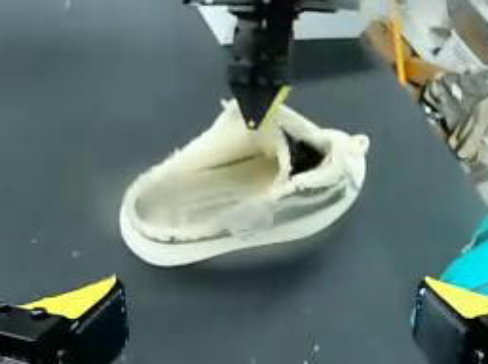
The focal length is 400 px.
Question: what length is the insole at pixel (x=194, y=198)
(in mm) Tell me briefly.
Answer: Looks like 113 mm.

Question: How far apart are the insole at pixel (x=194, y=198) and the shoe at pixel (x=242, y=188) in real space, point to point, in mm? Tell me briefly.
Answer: The distance is about 41 mm.

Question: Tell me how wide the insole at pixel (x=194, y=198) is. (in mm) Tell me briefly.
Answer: Maybe 39 mm.

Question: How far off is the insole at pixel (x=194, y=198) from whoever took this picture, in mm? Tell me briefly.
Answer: The camera is 328 mm from the insole at pixel (x=194, y=198).

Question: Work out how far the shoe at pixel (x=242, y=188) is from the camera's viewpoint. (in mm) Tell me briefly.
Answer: Maybe 327 mm.

